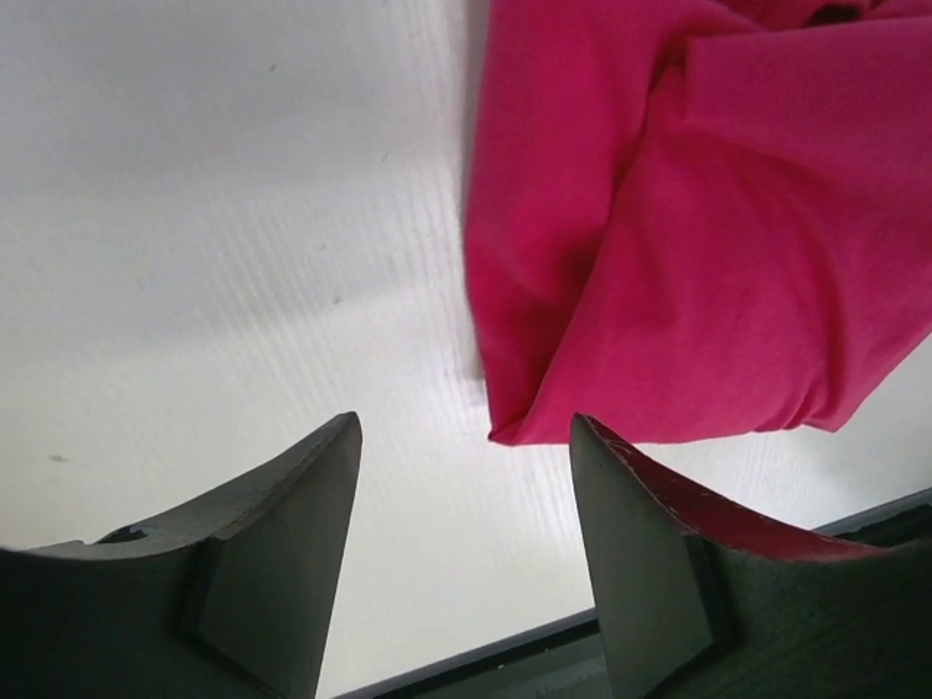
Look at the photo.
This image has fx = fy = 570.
(1) How far must I translate sideways so my jaws align with the pink cloth at column 701, row 217? Give it in inches.
Solution: Right by 2.9 inches.
(2) How far forward until the jaws are level with the pink cloth at column 701, row 217? Give it in inches.
Solution: Around 2.7 inches.
